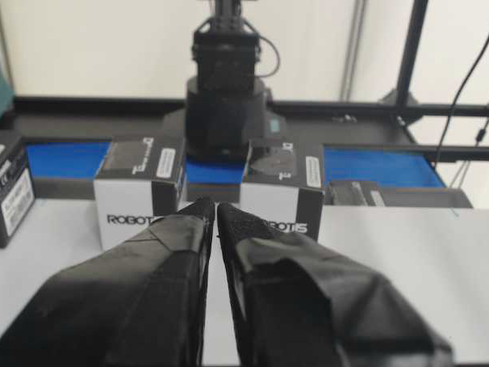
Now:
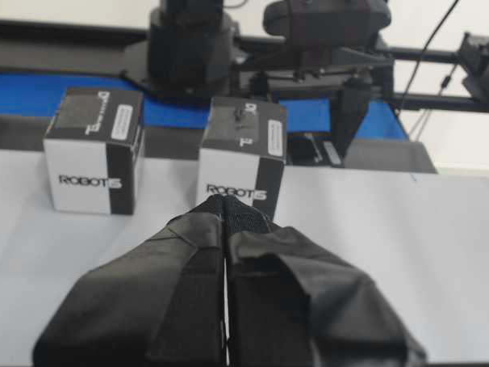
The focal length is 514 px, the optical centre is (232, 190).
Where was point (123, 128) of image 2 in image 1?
[167, 168]
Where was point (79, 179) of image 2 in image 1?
[126, 218]
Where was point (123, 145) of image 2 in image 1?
[167, 183]
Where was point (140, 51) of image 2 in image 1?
[179, 117]
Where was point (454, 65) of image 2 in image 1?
[488, 119]
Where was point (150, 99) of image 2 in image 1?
[190, 161]
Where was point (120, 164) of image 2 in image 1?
[165, 203]
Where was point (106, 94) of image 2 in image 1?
[151, 139]
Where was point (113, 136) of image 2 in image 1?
[158, 175]
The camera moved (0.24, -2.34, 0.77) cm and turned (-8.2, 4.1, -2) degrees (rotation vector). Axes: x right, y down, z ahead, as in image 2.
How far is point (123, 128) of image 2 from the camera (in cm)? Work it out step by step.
In image 1: (167, 168)
Lens distortion: small
Corrected for the turn = (167, 168) rotated by (8.2, -4.1, 2) degrees = (130, 90)
Disparity in y = 90 - 128 = -38 px
Pixels from centre = 90 - 190 = -100 px
Depth = (focal length × move down - pixels from centre × move ahead) / disparity = (514 × (-2.34) - (-100) × 0.77) / (-38) = (-1202.76 - (-77)) / (-38) = -1125.76 / (-38) = 29.6 cm
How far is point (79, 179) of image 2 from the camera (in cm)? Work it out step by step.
In image 1: (126, 218)
Lens distortion: small
Corrected for the turn = (126, 218) rotated by (8.2, -4.1, 2) degrees = (87, 140)
Disparity in y = 140 - 179 = -39 px
Pixels from centre = 140 - 190 = -50 px
Depth = (focal length × move down - pixels from centre × move ahead) / disparity = (514 × (-2.34) - (-50) × 0.77) / (-39) = (-1202.76 - (-38.5)) / (-39) = -1164.26 / (-39) = 29.9 cm
